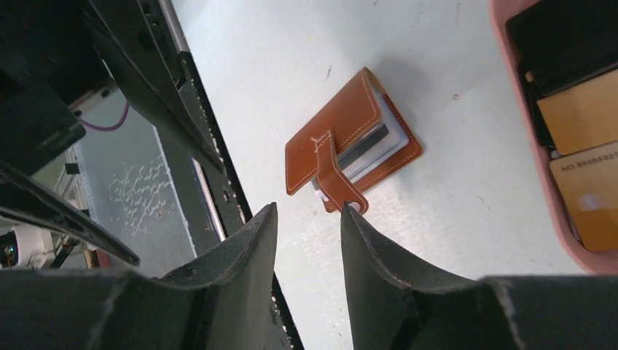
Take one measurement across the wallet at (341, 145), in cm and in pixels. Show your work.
Real size ≈ 7.9 cm
Edge pixels: (313, 117), (378, 182)
Size in pixels = √((378 − 313)² + (182 − 117)²) = 92 px
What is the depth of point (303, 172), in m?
0.253
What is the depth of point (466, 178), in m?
0.222
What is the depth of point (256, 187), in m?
0.363
